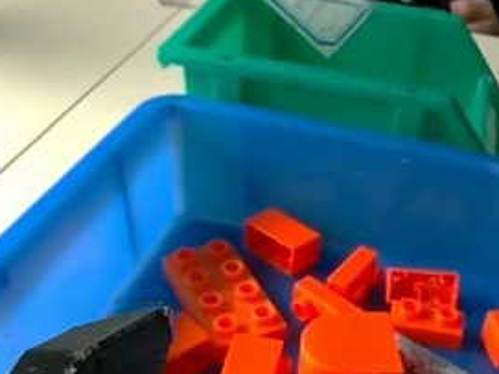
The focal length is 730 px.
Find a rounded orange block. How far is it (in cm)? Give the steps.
Location: (350, 371)
Endpoints: (299, 372), (404, 372)
Apparent size = 404 - 299 = 105 px
Actual size ≈ 3.5 cm
Depth = focal length · actual size / apparent size = 730 · 3.5 / 105 = 24.3 cm
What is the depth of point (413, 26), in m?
0.411
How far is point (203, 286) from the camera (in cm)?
28.8
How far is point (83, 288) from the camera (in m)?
0.268
